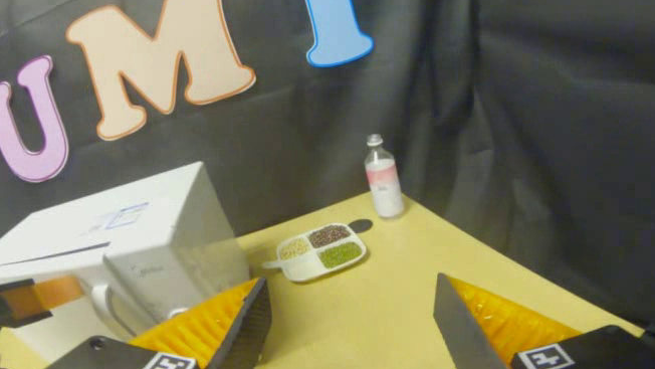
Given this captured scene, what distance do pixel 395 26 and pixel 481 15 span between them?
0.888 feet

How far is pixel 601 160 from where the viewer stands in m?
0.556

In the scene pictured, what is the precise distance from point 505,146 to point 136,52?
96.4cm

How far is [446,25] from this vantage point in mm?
687

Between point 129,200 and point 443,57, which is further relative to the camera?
point 443,57

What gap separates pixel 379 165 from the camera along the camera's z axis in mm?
600

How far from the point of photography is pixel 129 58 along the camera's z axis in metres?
0.517

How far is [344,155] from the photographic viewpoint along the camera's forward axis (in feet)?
2.443

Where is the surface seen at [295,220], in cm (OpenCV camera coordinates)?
(-7.5, 9.8, 75.7)

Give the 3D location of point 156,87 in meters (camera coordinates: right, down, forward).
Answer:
(-0.353, -0.212, 0.562)

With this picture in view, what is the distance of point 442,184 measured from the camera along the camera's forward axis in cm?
87.0

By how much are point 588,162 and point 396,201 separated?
50.1cm

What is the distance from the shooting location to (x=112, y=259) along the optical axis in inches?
10.02

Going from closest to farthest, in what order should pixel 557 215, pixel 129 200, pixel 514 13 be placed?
pixel 129 200 < pixel 514 13 < pixel 557 215

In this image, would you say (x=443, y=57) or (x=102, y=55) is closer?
(x=102, y=55)

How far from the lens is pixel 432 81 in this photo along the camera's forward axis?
746 millimetres

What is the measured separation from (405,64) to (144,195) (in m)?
0.620

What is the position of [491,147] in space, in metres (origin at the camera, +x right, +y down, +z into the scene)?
(0.475, -0.113, 0.841)

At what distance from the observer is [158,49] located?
0.530m

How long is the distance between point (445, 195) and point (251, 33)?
0.702 m

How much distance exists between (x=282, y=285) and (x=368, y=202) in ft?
1.022

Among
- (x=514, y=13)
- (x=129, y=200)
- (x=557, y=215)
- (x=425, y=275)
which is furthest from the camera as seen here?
(x=557, y=215)

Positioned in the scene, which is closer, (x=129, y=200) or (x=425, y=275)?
(x=129, y=200)
